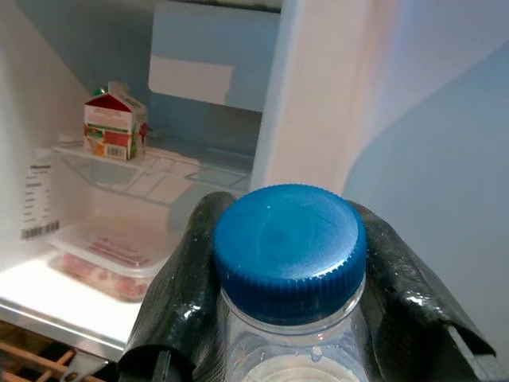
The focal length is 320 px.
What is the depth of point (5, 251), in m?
0.44
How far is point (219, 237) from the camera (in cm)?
6.5
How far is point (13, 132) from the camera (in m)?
0.41
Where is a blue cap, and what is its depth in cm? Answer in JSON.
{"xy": [290, 240], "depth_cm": 6.3}
